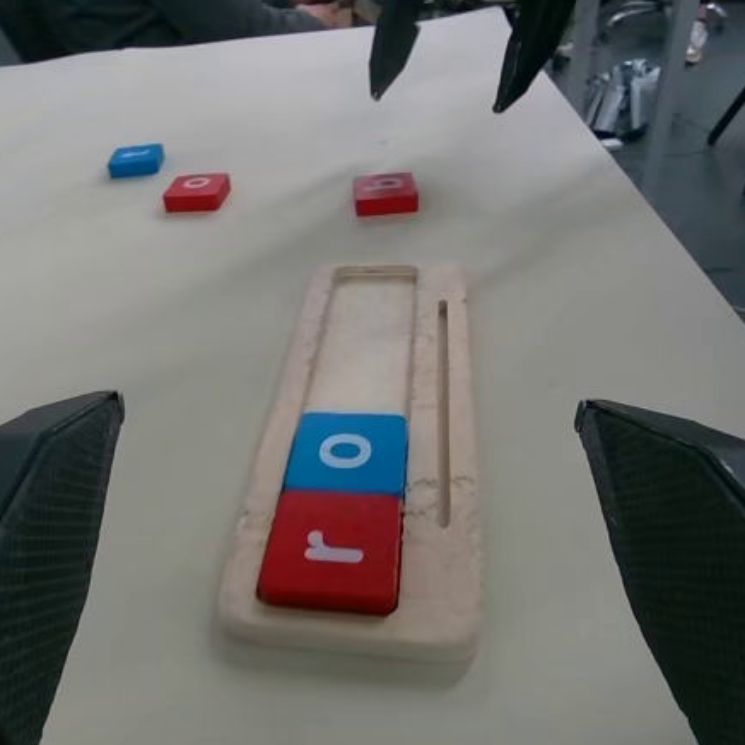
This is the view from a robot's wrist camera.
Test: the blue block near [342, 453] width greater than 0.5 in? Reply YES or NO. YES
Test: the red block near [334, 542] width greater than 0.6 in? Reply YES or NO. YES
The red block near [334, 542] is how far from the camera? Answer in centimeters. 15.0 cm or so.
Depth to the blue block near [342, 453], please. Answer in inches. I'd estimate 6.8 in.
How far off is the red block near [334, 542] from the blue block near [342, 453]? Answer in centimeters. That's roughly 2.8 cm.
